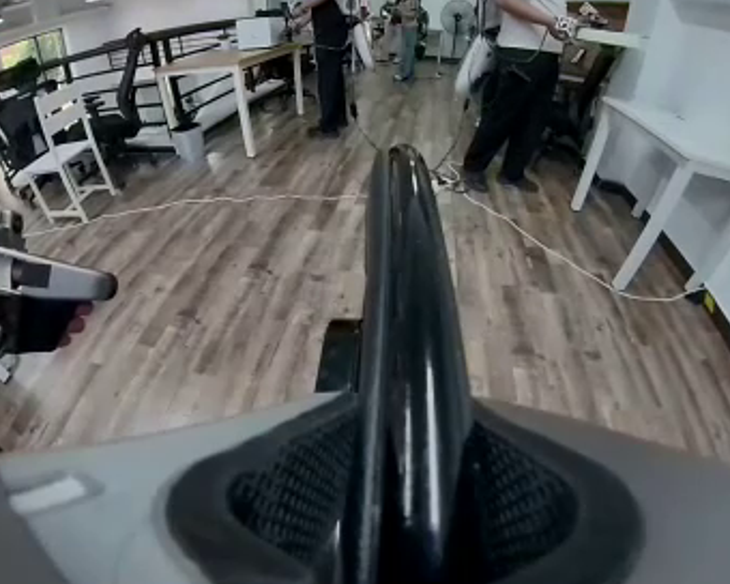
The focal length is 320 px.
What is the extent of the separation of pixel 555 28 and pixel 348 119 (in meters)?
2.264

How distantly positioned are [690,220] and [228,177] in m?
3.026

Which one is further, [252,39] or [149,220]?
[252,39]

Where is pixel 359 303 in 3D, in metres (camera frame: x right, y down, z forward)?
(-0.023, 0.051, 1.390)

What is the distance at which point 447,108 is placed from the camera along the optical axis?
332.0cm

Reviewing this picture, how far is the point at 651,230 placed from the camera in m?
1.067

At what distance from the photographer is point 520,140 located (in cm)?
178.2

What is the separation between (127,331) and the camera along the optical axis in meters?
1.295

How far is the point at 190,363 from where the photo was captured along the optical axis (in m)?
1.200

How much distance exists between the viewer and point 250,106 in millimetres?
3425

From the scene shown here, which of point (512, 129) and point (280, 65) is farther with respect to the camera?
point (280, 65)

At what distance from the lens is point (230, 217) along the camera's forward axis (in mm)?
1836

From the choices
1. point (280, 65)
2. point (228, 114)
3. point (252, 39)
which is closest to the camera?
point (252, 39)

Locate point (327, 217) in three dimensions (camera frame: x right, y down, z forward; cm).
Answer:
(-22.1, -41.9, 182.3)

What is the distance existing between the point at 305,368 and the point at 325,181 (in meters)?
1.372

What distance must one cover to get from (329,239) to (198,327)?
2.498 ft

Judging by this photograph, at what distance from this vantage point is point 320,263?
61.64 inches

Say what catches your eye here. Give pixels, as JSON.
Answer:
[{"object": "backrest", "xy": [402, 290]}]
